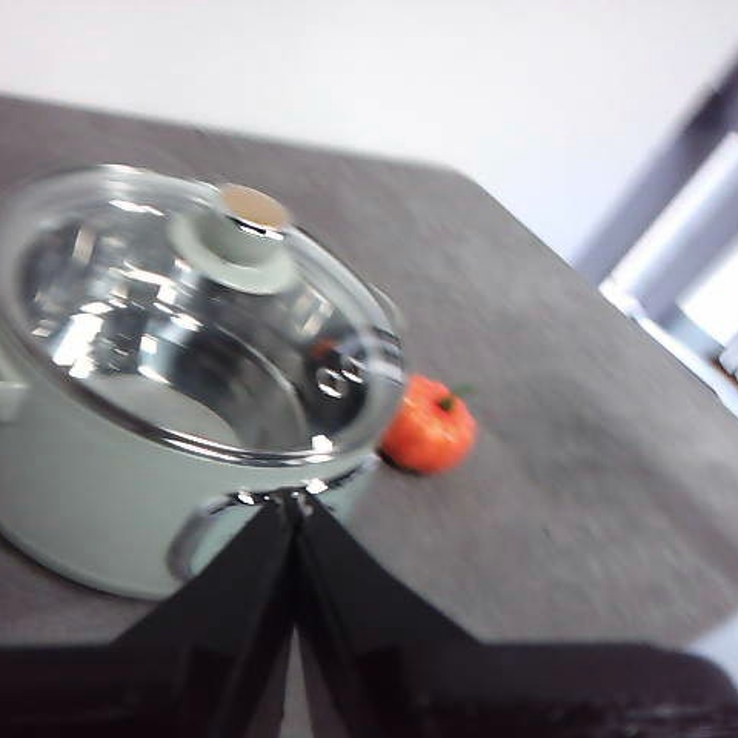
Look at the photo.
Prompt: Does the pot near <99, 509> appear somewhere other than left of the photo's centre?
Response: no

Prompt: Rotate the picture 90 degrees clockwise: which edge, top or bottom, is the pot near <99, 509> now closer to?
Response: top

